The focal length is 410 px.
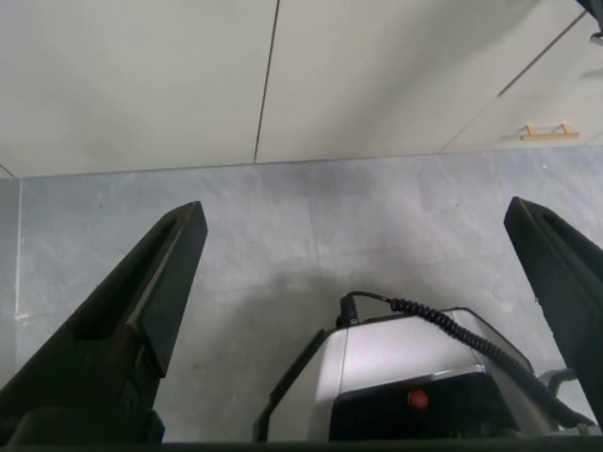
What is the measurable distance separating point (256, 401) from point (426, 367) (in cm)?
34.5

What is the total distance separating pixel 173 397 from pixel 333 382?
343 mm

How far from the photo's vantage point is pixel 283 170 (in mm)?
929

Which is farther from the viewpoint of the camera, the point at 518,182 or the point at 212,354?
the point at 518,182

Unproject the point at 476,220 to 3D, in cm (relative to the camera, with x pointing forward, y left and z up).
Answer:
(99.1, -43.1, 1.4)

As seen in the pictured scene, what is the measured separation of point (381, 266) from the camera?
91.1 centimetres

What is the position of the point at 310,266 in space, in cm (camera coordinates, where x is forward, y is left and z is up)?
(88.2, -1.9, -8.7)

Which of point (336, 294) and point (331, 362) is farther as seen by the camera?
point (336, 294)

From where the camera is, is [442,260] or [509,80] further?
[442,260]

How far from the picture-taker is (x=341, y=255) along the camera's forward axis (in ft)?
2.957

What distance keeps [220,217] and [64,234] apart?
0.290 metres

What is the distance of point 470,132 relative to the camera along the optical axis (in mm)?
821

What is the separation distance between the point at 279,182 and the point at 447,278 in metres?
0.443

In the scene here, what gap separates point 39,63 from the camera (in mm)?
477

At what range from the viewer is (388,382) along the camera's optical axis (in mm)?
601

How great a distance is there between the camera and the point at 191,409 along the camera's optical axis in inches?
30.03

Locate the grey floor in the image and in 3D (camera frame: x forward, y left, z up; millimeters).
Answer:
(342, 239), at (913, -90, -29)

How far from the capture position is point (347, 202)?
940 millimetres
